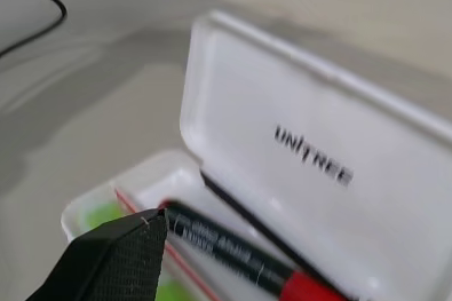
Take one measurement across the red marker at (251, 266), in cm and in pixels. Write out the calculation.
Physical size ~ 1.5 cm
Endpoints: (246, 277), (261, 250)
Size in pixels = sqrt((261 - 246)**2 + (277 - 250)**2) = 31 px
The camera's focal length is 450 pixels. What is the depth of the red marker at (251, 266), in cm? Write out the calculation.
Depth = focal length * physical size / size in pixels = 450 * 1.5 / 31 = 21.8 cm
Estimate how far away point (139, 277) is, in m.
0.084
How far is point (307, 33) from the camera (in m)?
0.446
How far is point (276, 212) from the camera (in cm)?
24.9
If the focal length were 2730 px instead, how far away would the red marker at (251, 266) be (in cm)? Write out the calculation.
Depth = focal length * physical size / size in pixels = 2730 * 1.5 / 31 = 132.1 cm
